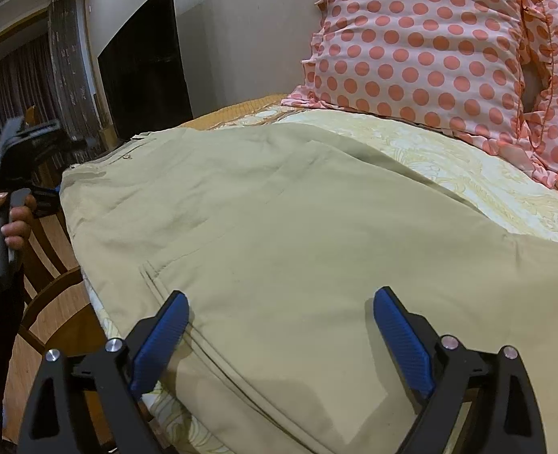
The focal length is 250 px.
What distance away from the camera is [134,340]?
69 millimetres

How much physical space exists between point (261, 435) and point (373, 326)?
6.9cm

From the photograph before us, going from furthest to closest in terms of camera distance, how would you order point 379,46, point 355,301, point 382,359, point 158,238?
point 379,46 > point 158,238 > point 355,301 > point 382,359

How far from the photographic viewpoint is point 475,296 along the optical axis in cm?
10.1

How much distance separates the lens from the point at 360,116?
0.38 m

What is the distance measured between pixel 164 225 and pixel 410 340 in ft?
0.57

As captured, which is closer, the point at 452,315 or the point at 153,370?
the point at 153,370

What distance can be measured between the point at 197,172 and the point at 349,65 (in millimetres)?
348

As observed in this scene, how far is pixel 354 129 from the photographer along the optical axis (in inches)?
12.80

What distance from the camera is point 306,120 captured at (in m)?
0.38

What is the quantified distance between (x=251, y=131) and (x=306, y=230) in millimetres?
189

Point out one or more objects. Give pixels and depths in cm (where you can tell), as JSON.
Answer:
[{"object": "wooden chair", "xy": [49, 255]}, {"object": "dark TV", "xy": [142, 73], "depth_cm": 68.7}]

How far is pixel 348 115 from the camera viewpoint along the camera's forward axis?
39.1 cm

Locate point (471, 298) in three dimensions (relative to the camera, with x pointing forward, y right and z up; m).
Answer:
(0.101, 0.105, -0.039)

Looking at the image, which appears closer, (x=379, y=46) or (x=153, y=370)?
(x=153, y=370)

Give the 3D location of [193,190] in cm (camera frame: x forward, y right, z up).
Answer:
(21.0, -7.6, 3.3)

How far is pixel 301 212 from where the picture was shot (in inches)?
6.64

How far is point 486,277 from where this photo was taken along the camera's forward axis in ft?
0.35
